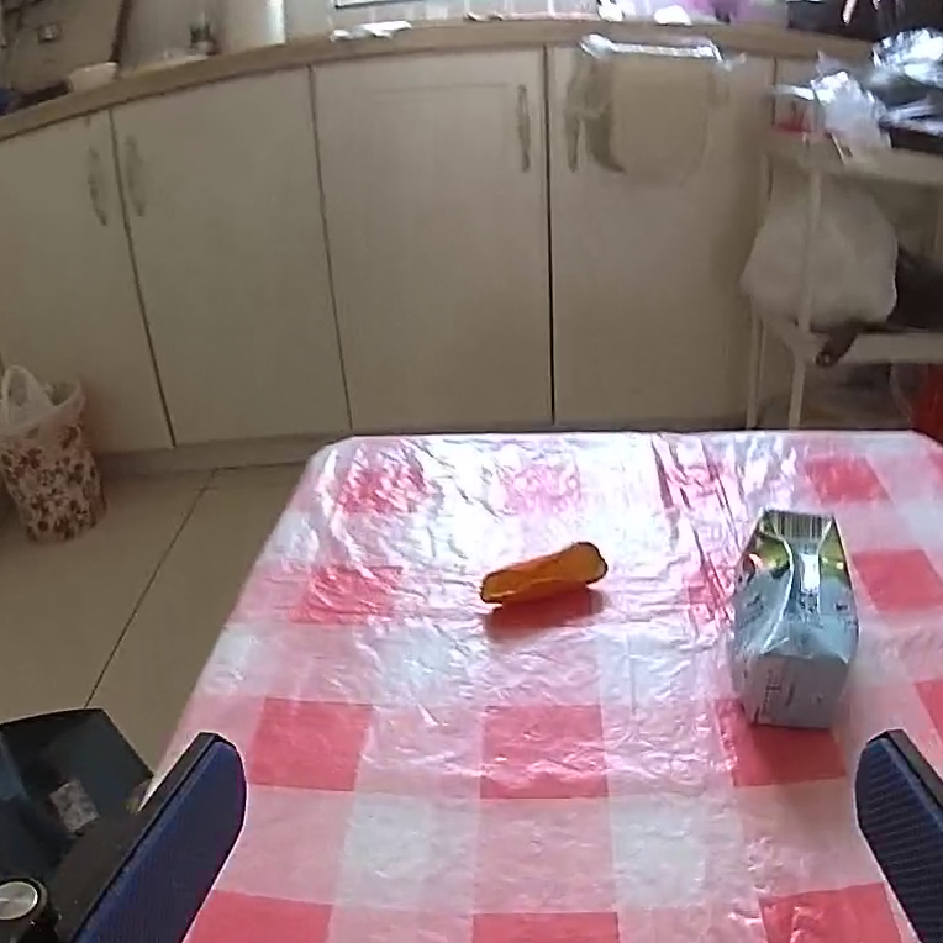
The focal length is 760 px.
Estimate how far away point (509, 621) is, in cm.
40.8
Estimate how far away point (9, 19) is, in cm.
112.9
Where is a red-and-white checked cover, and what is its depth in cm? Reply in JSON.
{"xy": [553, 837], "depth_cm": 29.2}
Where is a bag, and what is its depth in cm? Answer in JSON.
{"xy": [42, 462], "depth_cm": 114.0}
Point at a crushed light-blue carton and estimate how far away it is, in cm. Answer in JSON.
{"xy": [794, 633], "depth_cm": 32.3}
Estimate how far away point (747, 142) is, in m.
1.07
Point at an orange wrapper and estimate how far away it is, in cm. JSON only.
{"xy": [544, 574], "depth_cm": 41.4}
